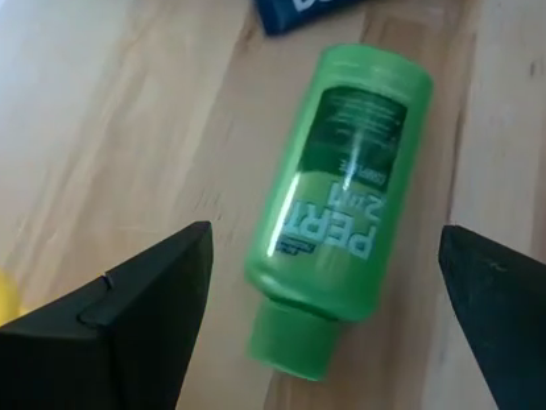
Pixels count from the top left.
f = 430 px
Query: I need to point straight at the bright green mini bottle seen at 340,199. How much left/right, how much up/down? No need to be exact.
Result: 0.00 metres right and 0.01 metres up, roughly.
